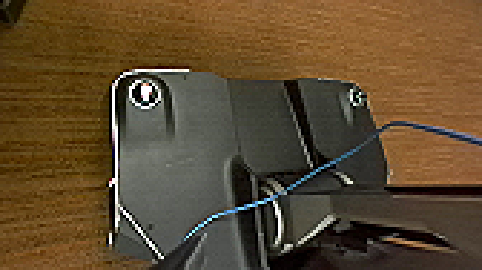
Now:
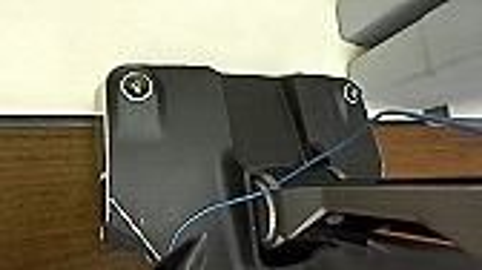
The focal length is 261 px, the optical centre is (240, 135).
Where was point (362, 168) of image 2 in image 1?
[368, 172]
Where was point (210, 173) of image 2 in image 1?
[218, 180]
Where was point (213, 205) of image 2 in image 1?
[223, 211]
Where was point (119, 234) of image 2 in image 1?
[127, 240]
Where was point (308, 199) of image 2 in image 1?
[316, 207]
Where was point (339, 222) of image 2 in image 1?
[347, 230]
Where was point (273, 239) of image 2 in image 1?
[282, 246]
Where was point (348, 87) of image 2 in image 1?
[354, 92]
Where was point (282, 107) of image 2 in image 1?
[288, 112]
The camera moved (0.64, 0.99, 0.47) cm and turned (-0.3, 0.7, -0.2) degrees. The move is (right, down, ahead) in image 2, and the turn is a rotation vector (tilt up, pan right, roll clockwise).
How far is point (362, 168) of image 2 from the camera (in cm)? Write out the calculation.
In image 1: (368, 172)
Lens distortion: small
Without the rotation = (368, 172) rotated by (0.3, -0.7, 0.2) degrees = (364, 171)
Parallax in y = 171 - 168 = 3 px, too small to triangulate
Estimated depth ≈ 65.4 cm
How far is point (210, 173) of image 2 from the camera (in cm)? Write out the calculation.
In image 1: (218, 180)
Lens distortion: small
Without the rotation = (218, 180) rotated by (0.3, -0.7, 0.2) degrees = (215, 179)
Parallax in y = 179 - 173 = 6 px, too small to triangulate
Estimated depth ≈ 47.8 cm
